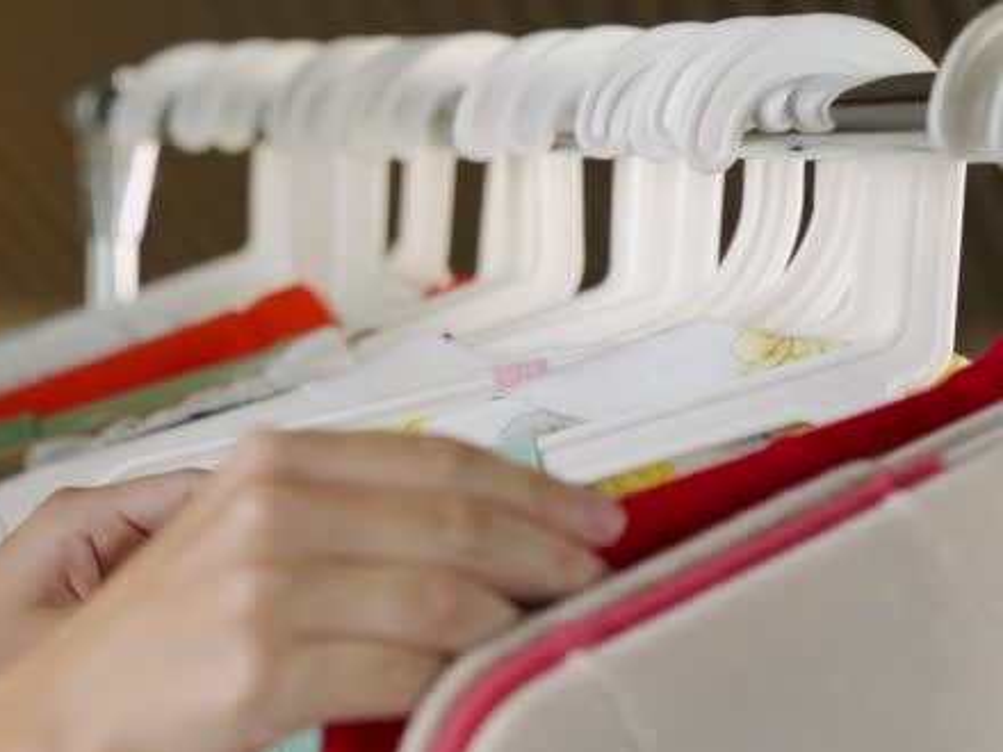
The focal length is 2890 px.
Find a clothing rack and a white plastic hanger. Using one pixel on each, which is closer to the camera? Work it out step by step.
Clothing rack: at (131, 169), depth ≈ 159.0 cm
White plastic hanger: at (862, 238), depth ≈ 107.6 cm
Depths: 107.6 < 159.0
Closer: white plastic hanger
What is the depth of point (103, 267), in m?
1.623
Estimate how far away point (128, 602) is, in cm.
85.7
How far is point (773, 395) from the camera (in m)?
1.035
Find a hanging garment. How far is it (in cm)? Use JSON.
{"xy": [14, 402], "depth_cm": 141.8}
